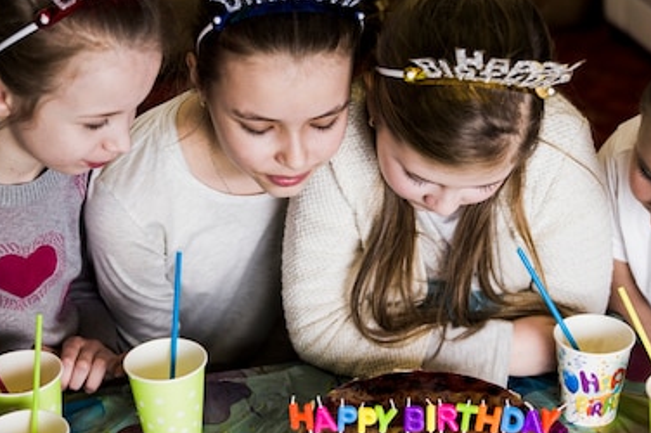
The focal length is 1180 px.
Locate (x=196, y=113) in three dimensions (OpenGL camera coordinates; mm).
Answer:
(-202, 161, -1863)

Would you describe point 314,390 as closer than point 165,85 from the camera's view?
Yes

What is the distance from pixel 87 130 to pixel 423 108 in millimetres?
459

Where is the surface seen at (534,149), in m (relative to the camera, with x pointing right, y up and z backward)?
(0.31, 0.10, -1.73)

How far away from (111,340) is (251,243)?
288 mm

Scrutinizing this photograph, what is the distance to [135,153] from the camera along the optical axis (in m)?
1.85

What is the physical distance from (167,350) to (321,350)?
0.23 meters

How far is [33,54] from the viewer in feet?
5.18

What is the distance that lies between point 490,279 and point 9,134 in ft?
2.42

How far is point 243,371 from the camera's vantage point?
165 centimetres

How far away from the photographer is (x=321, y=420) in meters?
1.37

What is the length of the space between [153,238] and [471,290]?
0.51 m

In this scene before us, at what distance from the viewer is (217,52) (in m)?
1.65

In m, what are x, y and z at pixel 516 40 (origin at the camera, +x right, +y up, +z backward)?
(0.26, 0.24, -1.58)

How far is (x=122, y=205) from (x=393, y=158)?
450 millimetres

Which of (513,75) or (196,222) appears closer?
(513,75)

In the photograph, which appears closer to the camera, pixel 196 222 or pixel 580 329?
pixel 580 329

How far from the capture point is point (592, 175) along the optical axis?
178cm

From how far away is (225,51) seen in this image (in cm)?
163

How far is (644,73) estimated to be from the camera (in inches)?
189

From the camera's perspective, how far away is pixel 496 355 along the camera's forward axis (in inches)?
62.5
